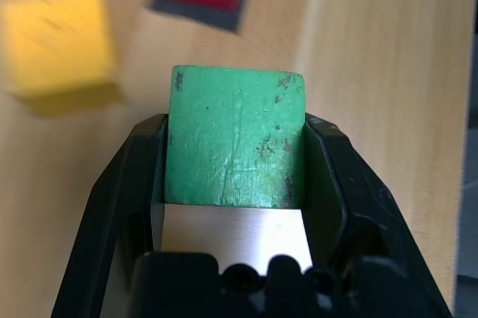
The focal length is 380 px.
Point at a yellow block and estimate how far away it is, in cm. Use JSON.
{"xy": [58, 51], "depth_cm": 13.8}
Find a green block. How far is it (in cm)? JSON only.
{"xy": [237, 121], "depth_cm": 10.8}
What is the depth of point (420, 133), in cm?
17.9
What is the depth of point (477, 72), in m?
0.35
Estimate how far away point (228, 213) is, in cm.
16.5
